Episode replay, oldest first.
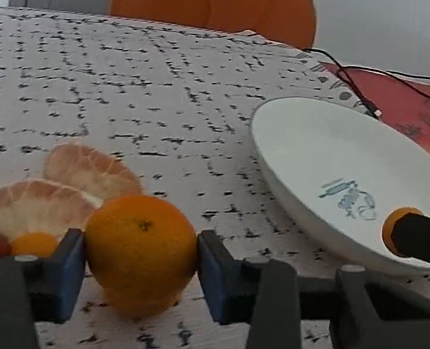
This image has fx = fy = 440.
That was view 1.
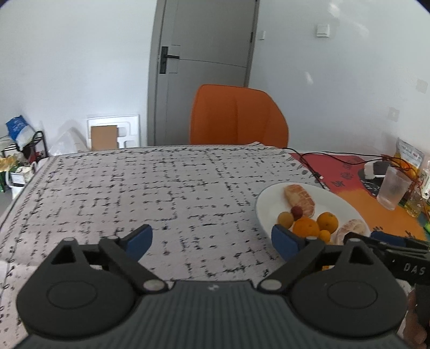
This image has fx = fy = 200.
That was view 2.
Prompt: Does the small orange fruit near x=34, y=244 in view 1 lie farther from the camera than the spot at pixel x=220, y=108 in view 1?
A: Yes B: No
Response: B: No

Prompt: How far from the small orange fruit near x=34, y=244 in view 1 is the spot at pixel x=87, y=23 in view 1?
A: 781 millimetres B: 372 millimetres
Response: B: 372 millimetres

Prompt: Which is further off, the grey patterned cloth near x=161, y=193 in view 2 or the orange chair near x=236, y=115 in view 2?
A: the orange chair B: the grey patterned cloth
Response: A: the orange chair

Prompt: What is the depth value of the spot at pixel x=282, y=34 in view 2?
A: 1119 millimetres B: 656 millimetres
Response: A: 1119 millimetres

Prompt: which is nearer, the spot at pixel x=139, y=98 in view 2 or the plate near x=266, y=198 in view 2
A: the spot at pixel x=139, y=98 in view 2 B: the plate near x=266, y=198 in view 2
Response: B: the plate near x=266, y=198 in view 2

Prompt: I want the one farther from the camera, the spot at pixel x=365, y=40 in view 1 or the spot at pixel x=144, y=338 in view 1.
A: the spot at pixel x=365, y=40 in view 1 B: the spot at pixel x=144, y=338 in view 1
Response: A: the spot at pixel x=365, y=40 in view 1

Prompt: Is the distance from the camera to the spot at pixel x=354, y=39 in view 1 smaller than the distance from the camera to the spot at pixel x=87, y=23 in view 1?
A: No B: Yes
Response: A: No

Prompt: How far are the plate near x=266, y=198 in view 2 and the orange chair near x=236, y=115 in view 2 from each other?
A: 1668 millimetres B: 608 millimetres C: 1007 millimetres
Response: B: 608 millimetres

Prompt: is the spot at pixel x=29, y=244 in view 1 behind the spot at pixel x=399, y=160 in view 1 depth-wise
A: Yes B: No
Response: B: No

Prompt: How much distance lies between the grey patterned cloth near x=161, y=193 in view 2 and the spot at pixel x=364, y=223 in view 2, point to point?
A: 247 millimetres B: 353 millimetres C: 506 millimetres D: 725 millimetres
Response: B: 353 millimetres

